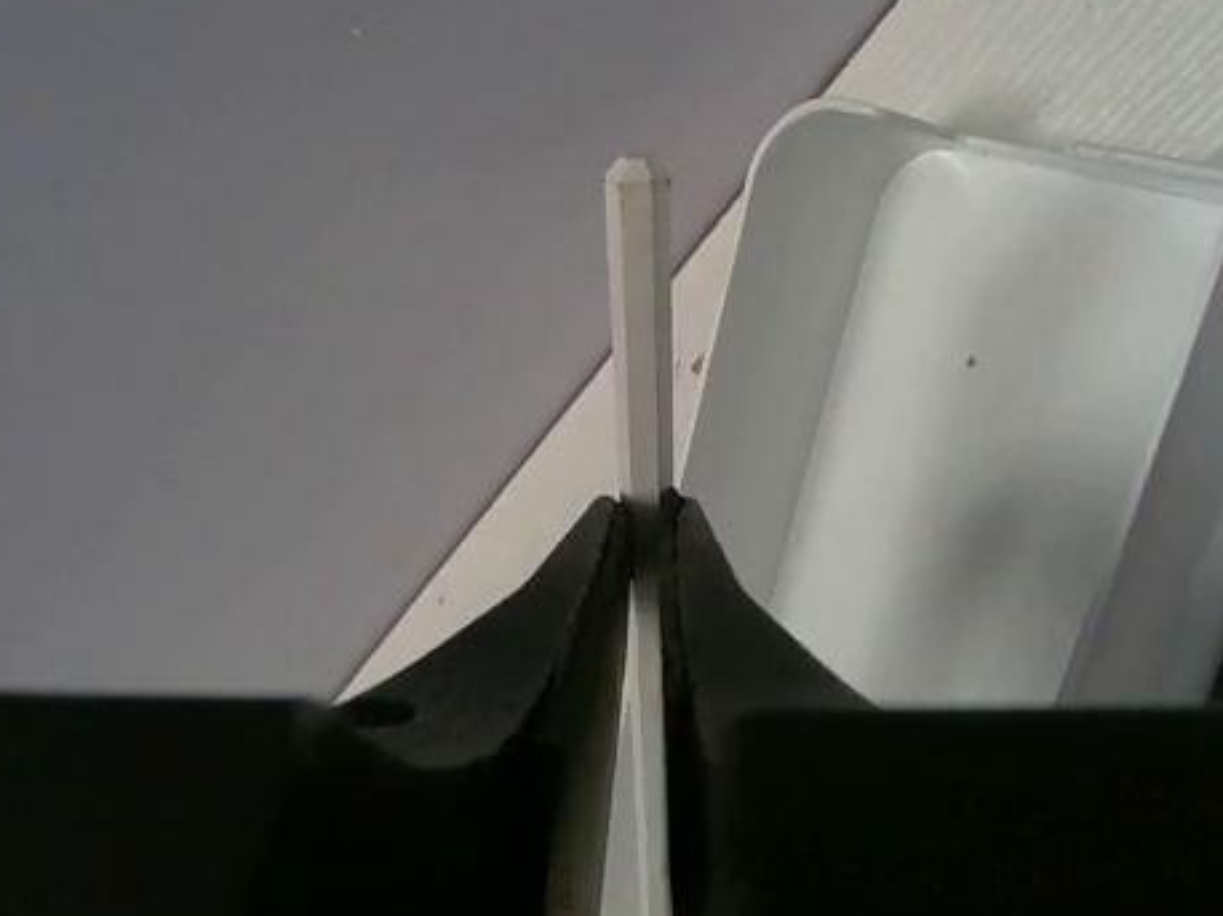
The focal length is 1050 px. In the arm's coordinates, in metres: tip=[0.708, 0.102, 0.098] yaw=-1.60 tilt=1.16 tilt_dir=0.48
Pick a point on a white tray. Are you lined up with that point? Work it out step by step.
White tray: at (1026, 393)
Going straight down, the gripper lands at: (936, 510)
Gap right in the picture ≈ 0.018 m
Gap up in the picture ≈ 0.022 m
Picture right, in the arm's axes = (cos(yaw), sin(yaw)) = (cos(-1.60), sin(-1.60)) = (-0.029, -1.000)
Picture up, in the arm's axes = (-sin(yaw), cos(yaw)) = (1.000, -0.029)
Move = gap right × picture right + gap up × picture up = 0.018 × (-0.029, -1.000) + 0.022 × (1.000, -0.029) = (0.021, -0.019) m
New position = tip + move = (0.708, 0.102) + (0.021, -0.019) = (0.729, 0.083) m
Length of the move = √(0.021² + (-0.019)²) = 0.028 m
Lined up (within 0.02 m)? 0.028 ≥ 0.02, so no
